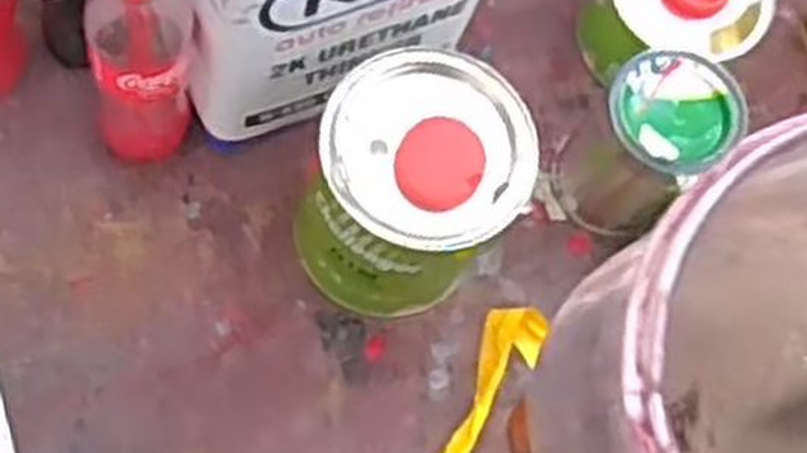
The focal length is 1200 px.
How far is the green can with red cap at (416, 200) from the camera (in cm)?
66.1
